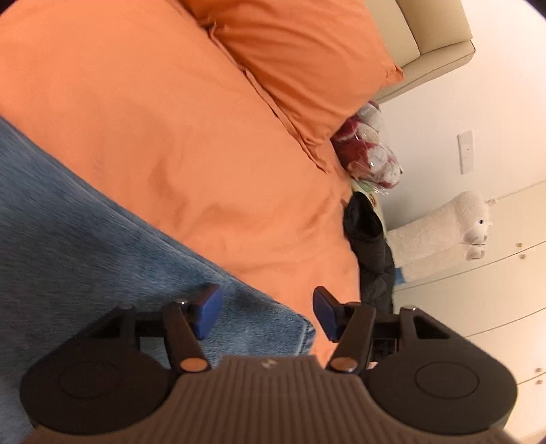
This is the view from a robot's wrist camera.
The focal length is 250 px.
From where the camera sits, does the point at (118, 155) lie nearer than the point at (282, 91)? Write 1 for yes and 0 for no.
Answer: 1
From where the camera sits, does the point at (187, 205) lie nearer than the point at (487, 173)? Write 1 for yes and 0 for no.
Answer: 1
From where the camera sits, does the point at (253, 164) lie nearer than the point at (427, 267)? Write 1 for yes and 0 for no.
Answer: 1
